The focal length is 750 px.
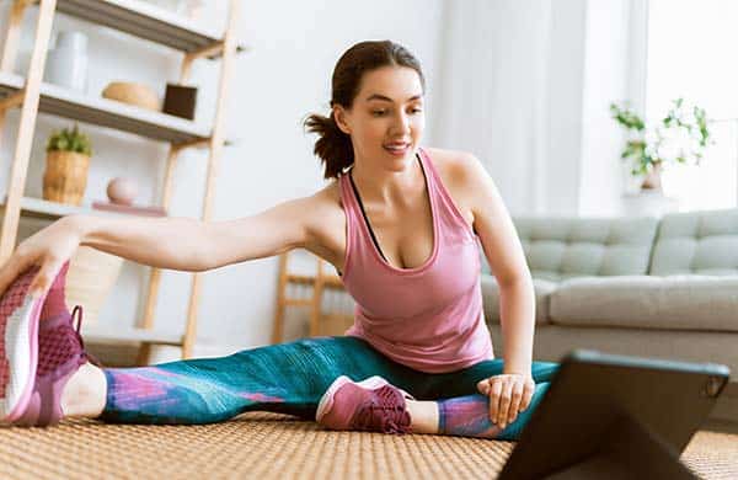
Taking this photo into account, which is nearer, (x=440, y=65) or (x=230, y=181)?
(x=230, y=181)

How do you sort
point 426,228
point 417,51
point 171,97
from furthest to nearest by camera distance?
point 417,51
point 171,97
point 426,228

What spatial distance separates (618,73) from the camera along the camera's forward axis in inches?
148

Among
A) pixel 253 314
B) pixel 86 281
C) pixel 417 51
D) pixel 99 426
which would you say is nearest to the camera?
pixel 99 426

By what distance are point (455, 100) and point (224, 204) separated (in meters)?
1.60

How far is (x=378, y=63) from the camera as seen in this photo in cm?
125

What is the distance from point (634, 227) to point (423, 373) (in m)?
1.88

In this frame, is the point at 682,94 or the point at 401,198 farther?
the point at 682,94

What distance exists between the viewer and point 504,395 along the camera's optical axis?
1143 mm

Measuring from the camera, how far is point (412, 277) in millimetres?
1269

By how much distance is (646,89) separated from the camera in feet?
12.1

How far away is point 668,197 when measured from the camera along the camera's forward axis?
3367 millimetres

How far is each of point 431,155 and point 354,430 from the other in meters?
0.52

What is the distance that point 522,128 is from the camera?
12.7 feet

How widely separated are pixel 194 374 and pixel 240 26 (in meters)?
2.43

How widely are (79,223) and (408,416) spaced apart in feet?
1.87

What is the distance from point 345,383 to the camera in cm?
119

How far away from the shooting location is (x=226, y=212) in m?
3.20

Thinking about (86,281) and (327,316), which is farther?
(327,316)

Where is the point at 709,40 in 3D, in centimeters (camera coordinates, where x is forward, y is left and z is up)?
(355, -162, 95)

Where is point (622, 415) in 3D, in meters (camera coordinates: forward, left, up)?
(0.68, -0.23, -0.16)

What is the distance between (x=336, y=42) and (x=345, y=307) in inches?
51.1

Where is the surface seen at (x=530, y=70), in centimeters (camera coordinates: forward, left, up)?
(389, -84, 88)
